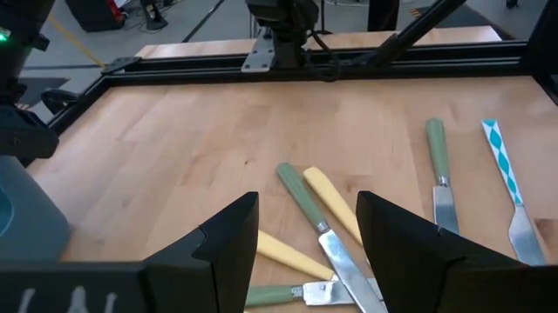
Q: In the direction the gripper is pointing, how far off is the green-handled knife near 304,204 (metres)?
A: 0.164
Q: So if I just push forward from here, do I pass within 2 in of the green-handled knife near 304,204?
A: No.
